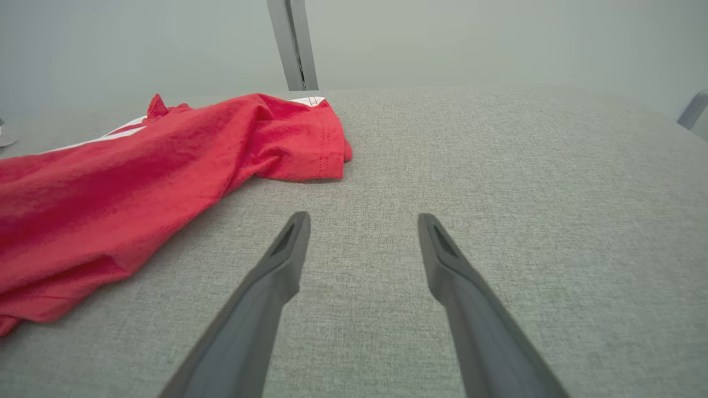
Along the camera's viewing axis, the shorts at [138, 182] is 19.0 centimeters out.
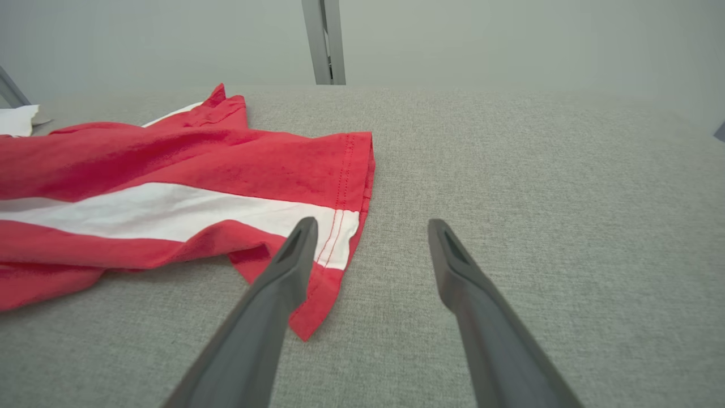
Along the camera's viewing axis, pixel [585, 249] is 16.7 centimeters out.
